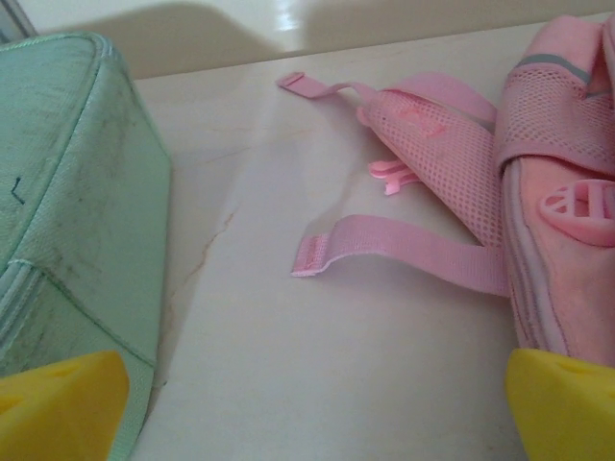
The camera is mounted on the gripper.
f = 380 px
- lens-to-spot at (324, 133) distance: 29 cm.
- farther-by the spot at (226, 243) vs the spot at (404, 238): 4 cm.
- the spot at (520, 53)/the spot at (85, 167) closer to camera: The spot at (85, 167).
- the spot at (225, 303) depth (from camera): 19 cm.
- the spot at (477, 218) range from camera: 19 cm.
